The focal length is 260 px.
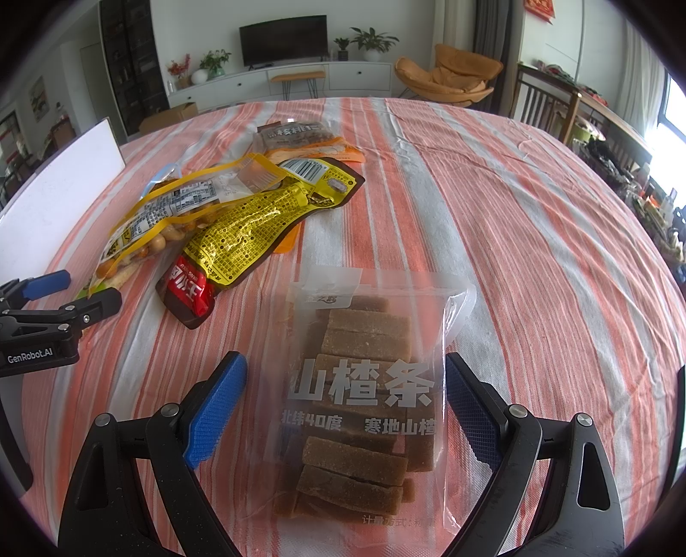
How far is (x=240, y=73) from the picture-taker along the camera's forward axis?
189.2 centimetres

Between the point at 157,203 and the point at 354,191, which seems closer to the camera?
the point at 157,203

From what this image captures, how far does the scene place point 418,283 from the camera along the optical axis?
14.7 centimetres

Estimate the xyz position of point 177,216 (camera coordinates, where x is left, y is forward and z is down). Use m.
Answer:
(0.098, 0.136, -0.040)

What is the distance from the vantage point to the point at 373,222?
0.180m

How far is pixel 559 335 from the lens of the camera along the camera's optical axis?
0.119 m

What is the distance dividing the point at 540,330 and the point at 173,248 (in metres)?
0.256

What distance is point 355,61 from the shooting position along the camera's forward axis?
1.872 meters

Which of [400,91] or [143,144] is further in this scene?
[400,91]

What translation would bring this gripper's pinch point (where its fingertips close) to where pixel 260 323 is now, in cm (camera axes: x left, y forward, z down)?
(4.2, 0.5, -1.5)

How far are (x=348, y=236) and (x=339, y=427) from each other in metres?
0.120

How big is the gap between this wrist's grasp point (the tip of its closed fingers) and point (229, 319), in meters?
0.064

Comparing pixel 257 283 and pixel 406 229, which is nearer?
pixel 257 283

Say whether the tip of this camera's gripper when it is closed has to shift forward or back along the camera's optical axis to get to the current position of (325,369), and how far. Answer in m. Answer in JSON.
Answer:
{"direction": "back", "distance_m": 0.029}

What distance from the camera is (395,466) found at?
0.073m

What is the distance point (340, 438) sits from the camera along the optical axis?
0.083 m

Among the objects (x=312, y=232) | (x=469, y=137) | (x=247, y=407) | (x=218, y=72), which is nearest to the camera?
(x=247, y=407)

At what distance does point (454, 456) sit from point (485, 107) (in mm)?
2583

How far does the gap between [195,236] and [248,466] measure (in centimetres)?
13.4

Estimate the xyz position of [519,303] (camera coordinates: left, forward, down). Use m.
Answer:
(-0.111, 0.135, 0.013)

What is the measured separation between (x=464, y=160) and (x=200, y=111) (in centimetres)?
304.4

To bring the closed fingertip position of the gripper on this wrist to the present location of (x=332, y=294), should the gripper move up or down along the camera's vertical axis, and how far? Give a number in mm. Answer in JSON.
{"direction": "up", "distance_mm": 31}

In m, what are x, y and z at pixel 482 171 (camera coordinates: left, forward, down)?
(-0.151, 0.232, -0.117)

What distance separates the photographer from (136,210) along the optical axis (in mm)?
159

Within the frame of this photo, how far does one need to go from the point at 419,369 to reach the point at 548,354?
0.092m

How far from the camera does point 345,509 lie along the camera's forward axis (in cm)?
6.5

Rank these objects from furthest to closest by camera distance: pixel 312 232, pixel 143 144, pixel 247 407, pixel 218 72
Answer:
1. pixel 218 72
2. pixel 143 144
3. pixel 312 232
4. pixel 247 407
